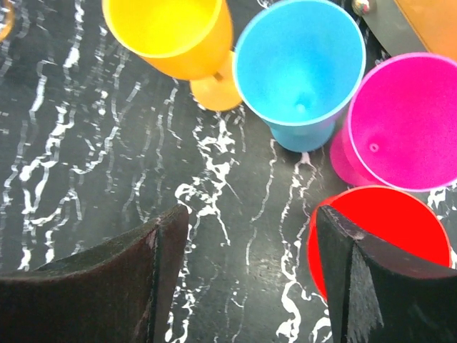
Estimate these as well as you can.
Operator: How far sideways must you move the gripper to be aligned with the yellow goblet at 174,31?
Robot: 7.4cm left
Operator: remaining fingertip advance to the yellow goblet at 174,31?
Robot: 20.0cm
